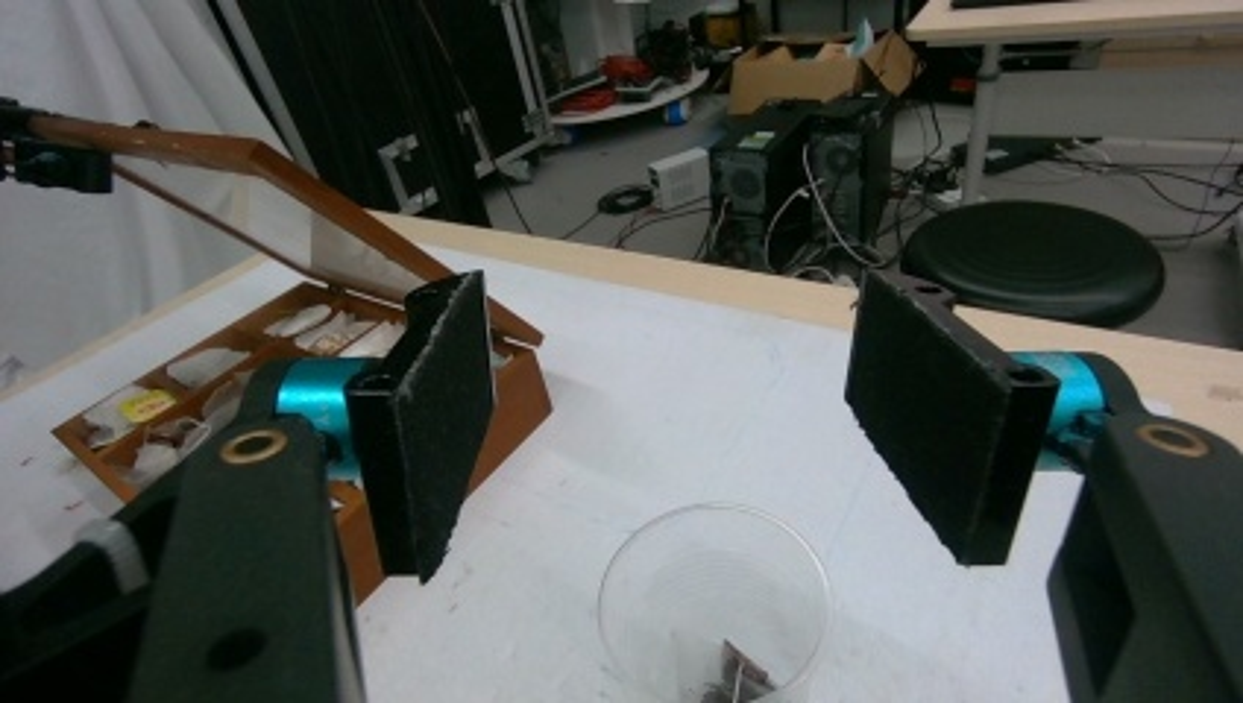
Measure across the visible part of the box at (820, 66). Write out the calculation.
Actual size ~ 70.0 cm
Edge pixels: (733, 77), (916, 55)
Size in the image = sqrt((916 - 733)**2 + (77 - 55)**2) = 184 px
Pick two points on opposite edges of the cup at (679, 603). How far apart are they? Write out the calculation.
Actual size ~ 6.9 cm
Edge pixels: (599, 603), (828, 603)
Size in the image = 828 - 599 = 229 px
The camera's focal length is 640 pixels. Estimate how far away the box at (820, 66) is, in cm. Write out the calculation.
Distance from the camera = focal length * actual size / size in the image = 640 * 70.0 / 184 = 243.5 cm
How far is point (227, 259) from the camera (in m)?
1.84
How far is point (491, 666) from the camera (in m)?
0.28
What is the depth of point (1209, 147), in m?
1.89
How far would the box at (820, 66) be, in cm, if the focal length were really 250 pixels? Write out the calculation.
Distance from the camera = focal length * actual size / size in the image = 250 * 70.0 / 184 = 95.1 cm
